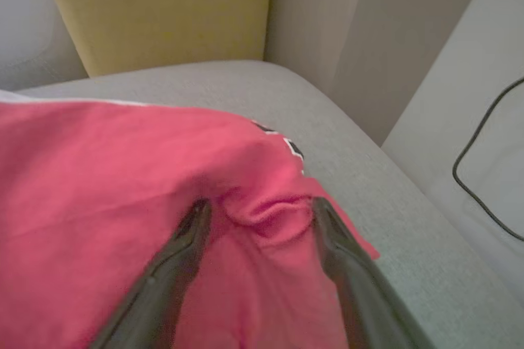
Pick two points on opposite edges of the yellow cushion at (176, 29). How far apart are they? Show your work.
Real span ≈ 29.5 cm
Endpoints: (68, 29), (265, 29)
Span in pixels = 265 - 68 = 197 px
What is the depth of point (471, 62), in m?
0.399
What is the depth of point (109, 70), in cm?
36.9
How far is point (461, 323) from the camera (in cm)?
14.6
